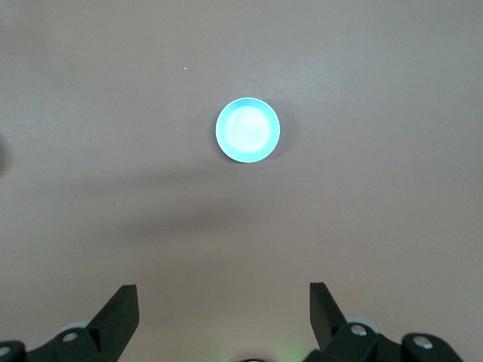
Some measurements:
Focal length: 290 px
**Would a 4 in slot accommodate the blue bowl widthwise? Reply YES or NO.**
NO

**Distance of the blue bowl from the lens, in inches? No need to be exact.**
Approximately 23 in.

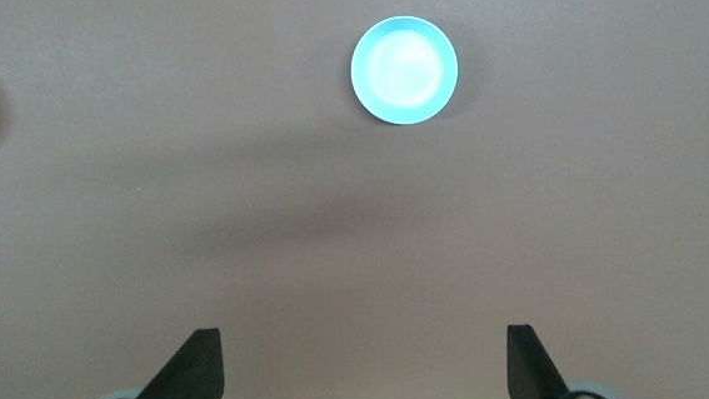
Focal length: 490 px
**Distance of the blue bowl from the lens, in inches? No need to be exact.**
Approximately 23 in.

